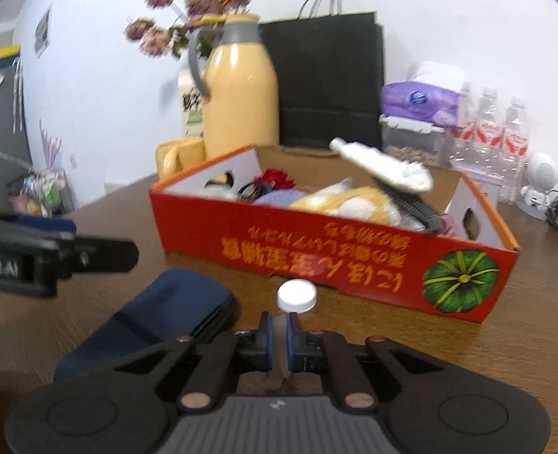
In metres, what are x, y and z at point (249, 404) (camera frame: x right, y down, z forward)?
(-0.007, 0.038, 0.052)

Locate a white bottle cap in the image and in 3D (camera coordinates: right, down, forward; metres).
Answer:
(296, 295), at (0.013, 0.052, 0.207)

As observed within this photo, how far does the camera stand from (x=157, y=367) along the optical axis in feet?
0.211

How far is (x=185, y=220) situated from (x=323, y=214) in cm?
13.3

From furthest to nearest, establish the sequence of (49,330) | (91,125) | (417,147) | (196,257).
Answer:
1. (91,125)
2. (417,147)
3. (196,257)
4. (49,330)

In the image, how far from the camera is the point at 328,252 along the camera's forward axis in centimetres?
20.5

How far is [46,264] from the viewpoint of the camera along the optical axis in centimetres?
8.5

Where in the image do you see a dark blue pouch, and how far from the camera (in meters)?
(153, 320), 0.162 meters

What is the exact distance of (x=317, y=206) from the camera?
0.718ft

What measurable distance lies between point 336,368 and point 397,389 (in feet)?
0.059

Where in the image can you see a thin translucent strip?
(278, 360)

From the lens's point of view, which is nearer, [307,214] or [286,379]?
[286,379]

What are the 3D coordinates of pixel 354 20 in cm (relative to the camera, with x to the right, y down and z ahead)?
(13.4, -37.5, 38.8)

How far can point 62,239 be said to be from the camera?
0.309 feet

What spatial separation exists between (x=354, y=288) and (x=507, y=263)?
0.402 ft

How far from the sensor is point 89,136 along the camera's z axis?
1112 mm

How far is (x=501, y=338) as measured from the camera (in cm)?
15.8

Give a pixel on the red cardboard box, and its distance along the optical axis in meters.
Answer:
[353, 259], 0.199 meters

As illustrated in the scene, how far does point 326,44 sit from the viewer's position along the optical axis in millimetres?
440

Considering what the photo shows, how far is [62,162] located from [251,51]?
1.668 metres

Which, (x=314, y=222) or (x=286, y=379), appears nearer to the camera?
(x=286, y=379)
